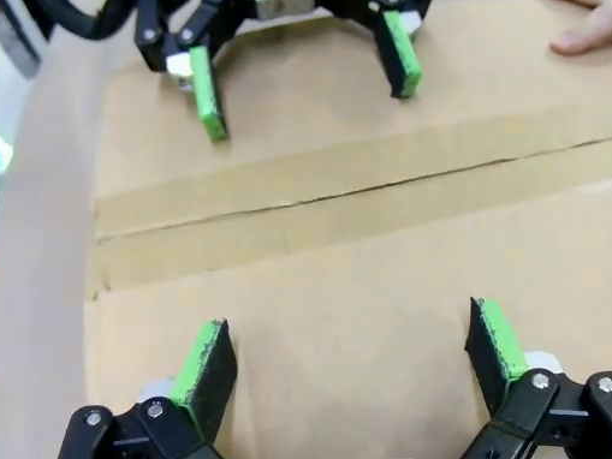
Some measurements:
### If I'm looking through this camera, how far away is point column 290, row 304 in millimeters? Roughly is fine. Leave out the unit.
165

### How far into the scene is point column 485, row 176, counting from the camera in millimeters? Roughly is fine. Leave out the unit.
182

### What's the 3D distance point column 504, row 296 to point column 94, row 407 in millimeters? Roughly is fine. Leave out the unit.
144

### I'm trying to tell which is farther from the camera, point column 286, row 362 or point column 557, row 133.
point column 557, row 133

